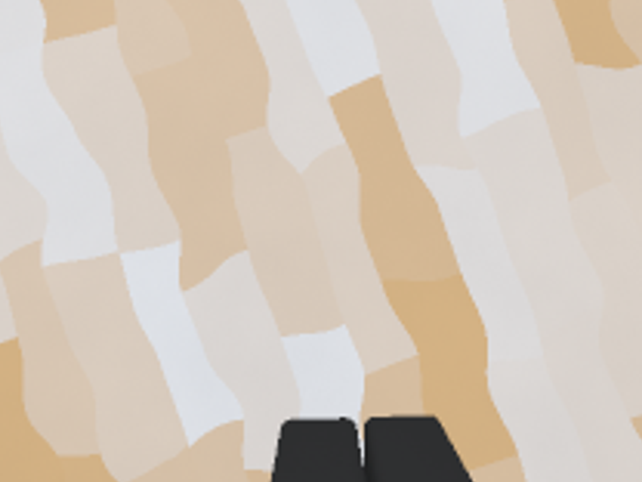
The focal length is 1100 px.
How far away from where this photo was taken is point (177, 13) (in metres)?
0.286

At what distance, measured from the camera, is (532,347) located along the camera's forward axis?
28.7cm

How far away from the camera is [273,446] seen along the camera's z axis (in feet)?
0.927

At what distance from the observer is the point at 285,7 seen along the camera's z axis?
0.942ft

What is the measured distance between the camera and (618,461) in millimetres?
287
